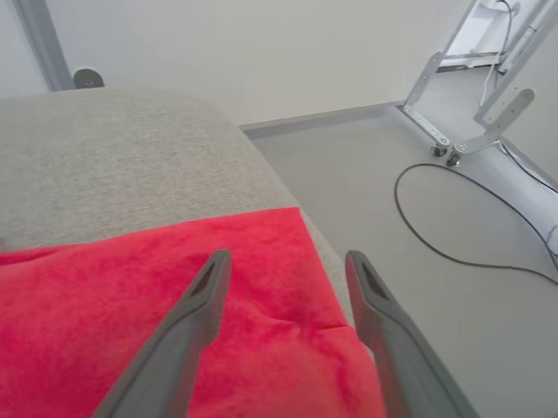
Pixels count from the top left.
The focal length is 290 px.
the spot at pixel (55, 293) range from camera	13.9 cm
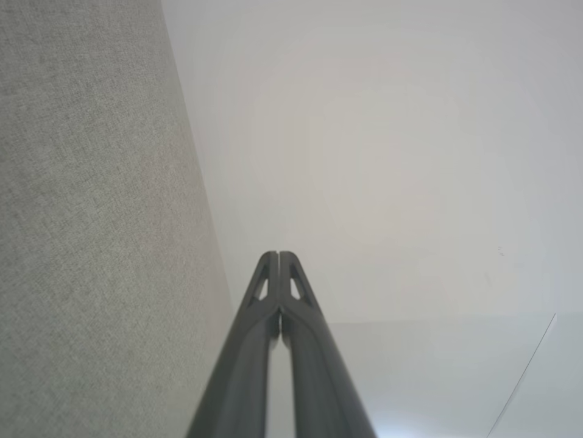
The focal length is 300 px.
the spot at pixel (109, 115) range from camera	19.7 cm
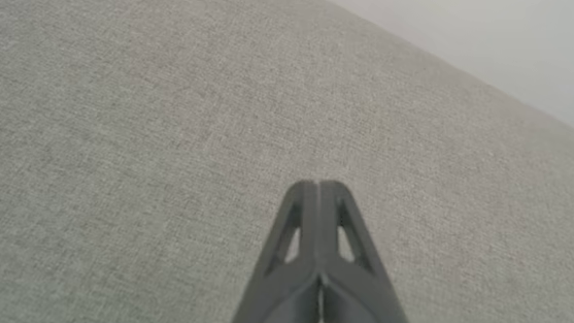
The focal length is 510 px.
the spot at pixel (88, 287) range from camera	18.8 cm
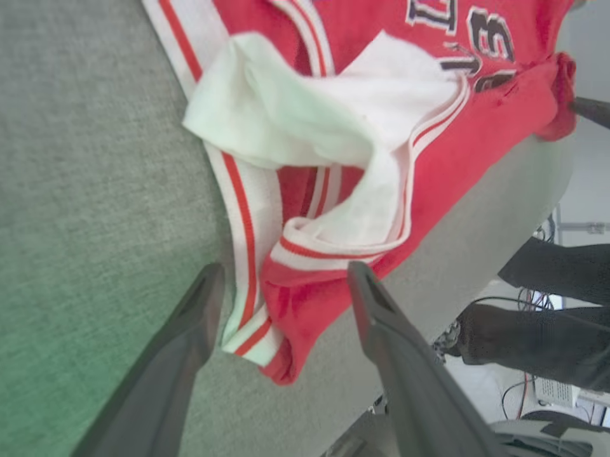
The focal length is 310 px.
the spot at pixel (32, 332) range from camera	7.3 cm
